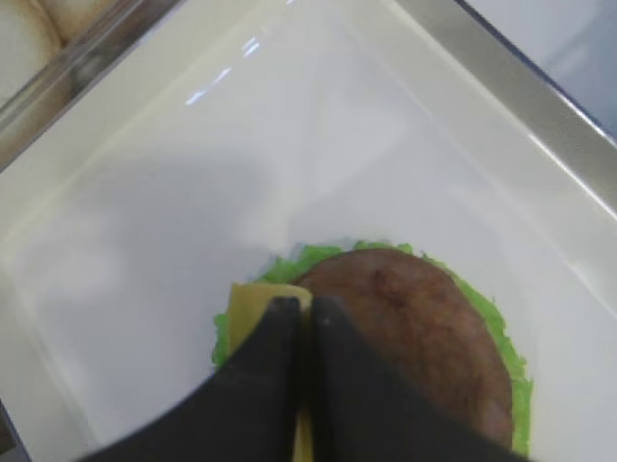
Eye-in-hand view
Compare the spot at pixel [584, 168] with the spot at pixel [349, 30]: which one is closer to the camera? The spot at pixel [584, 168]
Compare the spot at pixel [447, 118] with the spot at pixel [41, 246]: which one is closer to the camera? The spot at pixel [447, 118]
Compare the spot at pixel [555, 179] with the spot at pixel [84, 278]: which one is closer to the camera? The spot at pixel [555, 179]
